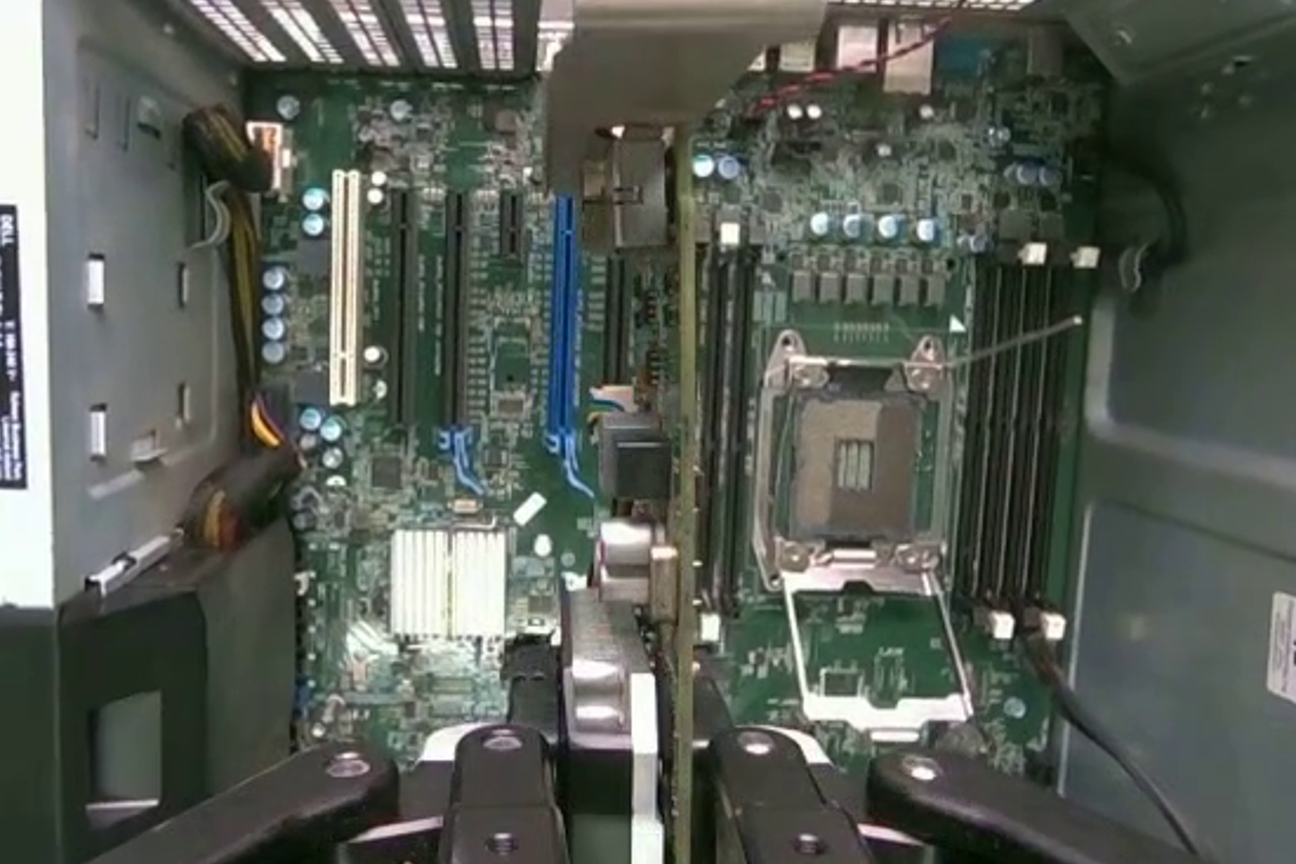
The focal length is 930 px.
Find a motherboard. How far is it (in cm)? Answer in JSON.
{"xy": [889, 234], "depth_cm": 34.8}
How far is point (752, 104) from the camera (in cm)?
34.3
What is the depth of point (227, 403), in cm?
33.9
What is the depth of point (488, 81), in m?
0.346
